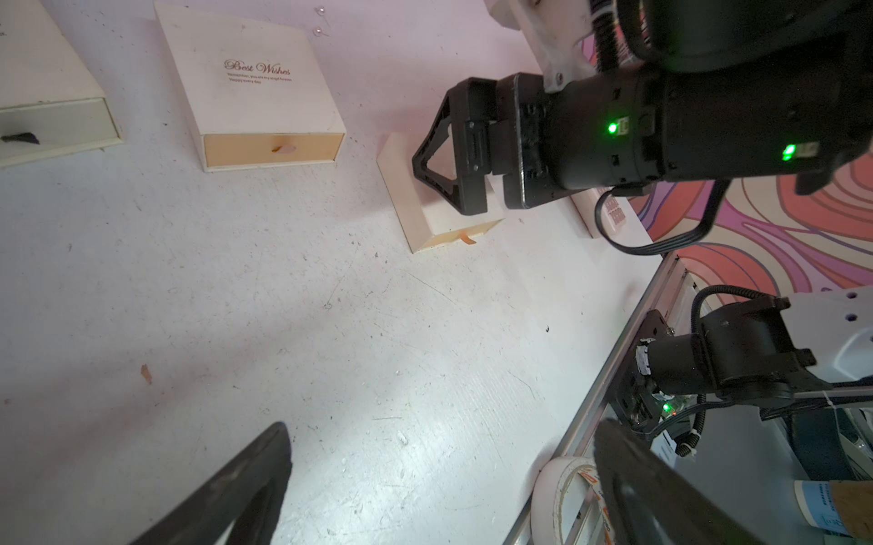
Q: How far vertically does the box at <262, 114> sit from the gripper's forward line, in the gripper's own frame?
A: In the gripper's own frame, the box at <262, 114>'s up/down displacement from the approach line is 82 mm up.
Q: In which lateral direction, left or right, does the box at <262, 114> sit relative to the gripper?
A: Relative to the gripper, the box at <262, 114> is on the left.
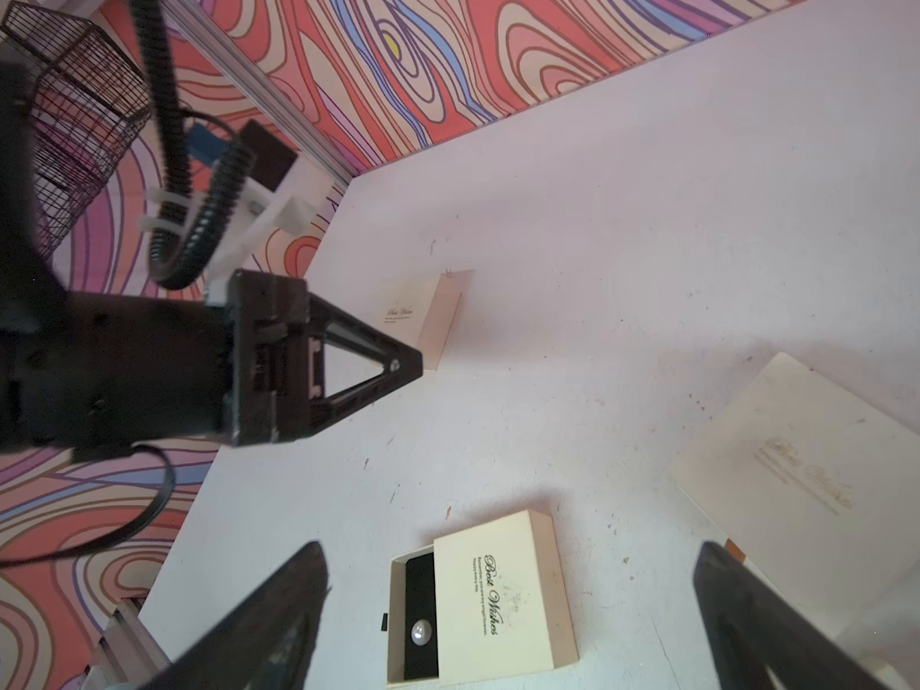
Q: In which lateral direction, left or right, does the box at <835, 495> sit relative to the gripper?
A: Relative to the gripper, the box at <835, 495> is on the right.
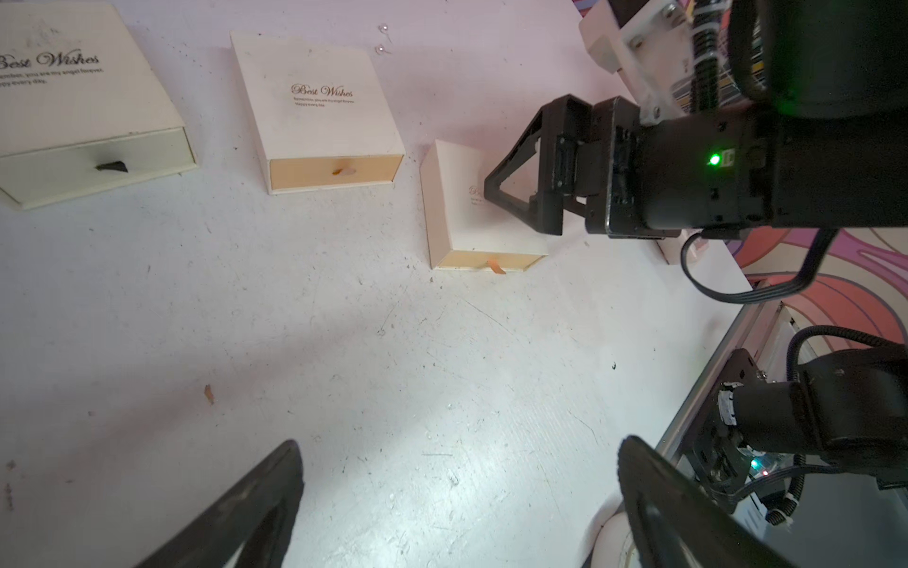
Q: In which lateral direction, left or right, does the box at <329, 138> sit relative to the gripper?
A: Relative to the gripper, the box at <329, 138> is on the left.
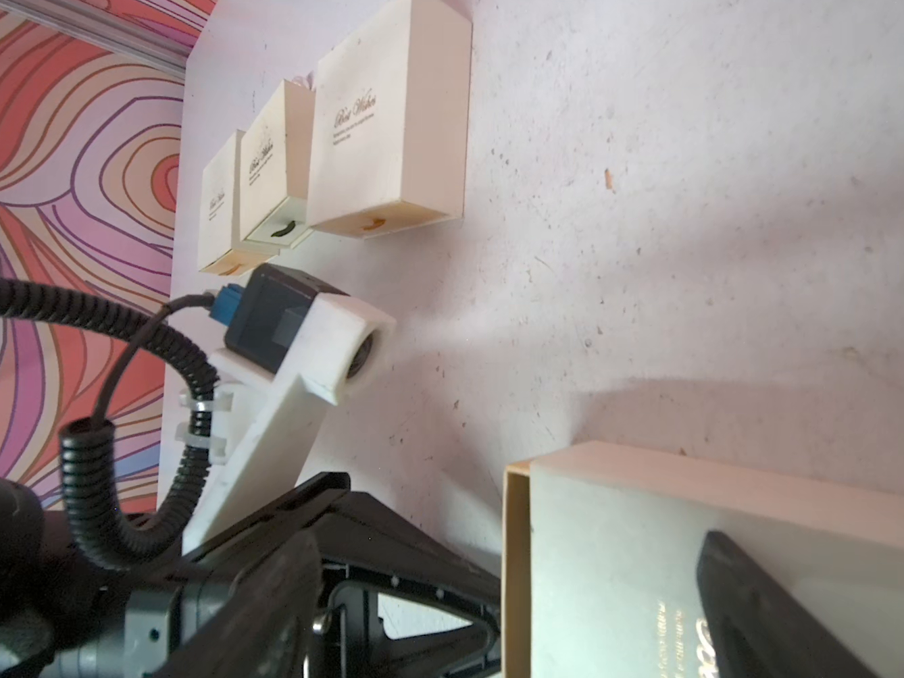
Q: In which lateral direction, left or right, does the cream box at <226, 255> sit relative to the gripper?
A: Relative to the gripper, the cream box at <226, 255> is on the left.
